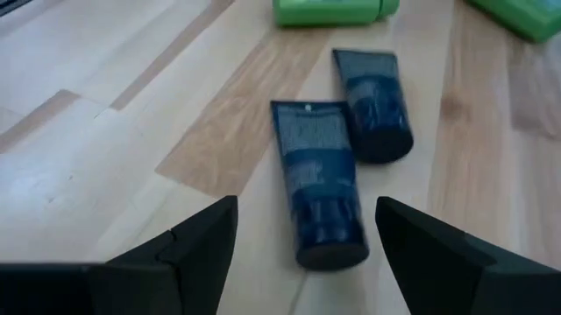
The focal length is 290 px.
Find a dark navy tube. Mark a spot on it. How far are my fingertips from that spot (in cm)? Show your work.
Where the fingertips would meet: pixel (308, 208), depth: about 10.9 cm
Dark navy tube: pixel (310, 125), depth: about 15.2 cm
Forward = object depth - fingertip depth = 15.2 - 10.9 = 4.3 cm
Right of the fingertips: about 0.5 cm
Down from the fingertips: about -3.7 cm
Distance = sqrt(forward^2 + right^2 + down^2) = sqrt(4.3^2 + 0.5^2 + (-3.7)^2) = 5.7 cm
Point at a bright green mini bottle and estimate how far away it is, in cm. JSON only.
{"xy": [296, 12], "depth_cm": 21.2}
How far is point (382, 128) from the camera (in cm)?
14.0
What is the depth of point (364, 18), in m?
0.225
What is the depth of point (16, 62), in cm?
19.0
